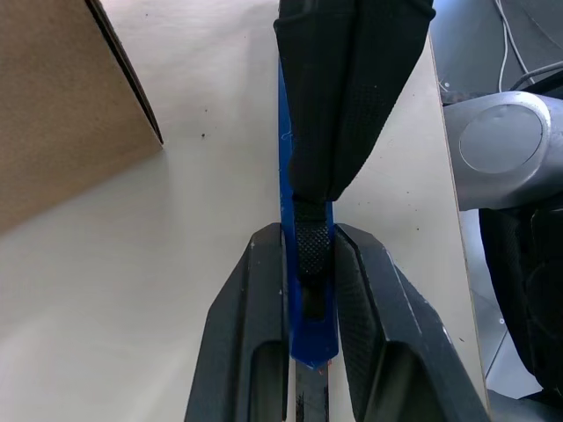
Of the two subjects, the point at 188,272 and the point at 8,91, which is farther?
the point at 188,272

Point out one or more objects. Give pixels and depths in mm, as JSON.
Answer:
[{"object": "blue cutter", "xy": [312, 338], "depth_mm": 92}]

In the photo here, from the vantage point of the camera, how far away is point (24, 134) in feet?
0.26

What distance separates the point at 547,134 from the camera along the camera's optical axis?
0.26 metres

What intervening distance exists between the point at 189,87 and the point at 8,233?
0.09 m

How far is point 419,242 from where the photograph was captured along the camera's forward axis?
123 millimetres

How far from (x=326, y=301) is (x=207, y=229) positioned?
51mm

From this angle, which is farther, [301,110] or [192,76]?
[192,76]

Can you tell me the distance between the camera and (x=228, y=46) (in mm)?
146

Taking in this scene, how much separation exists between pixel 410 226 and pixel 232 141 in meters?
0.07

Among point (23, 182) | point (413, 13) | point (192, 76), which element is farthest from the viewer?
point (192, 76)

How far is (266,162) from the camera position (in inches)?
5.03

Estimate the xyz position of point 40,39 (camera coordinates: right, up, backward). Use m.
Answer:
(-0.044, 0.032, -0.063)

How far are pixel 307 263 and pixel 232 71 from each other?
92 millimetres

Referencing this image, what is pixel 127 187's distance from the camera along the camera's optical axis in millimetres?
124

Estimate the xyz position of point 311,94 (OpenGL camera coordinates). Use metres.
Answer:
(0.006, 0.023, -0.068)

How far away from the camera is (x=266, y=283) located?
6.9cm

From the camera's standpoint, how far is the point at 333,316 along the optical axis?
0.09m
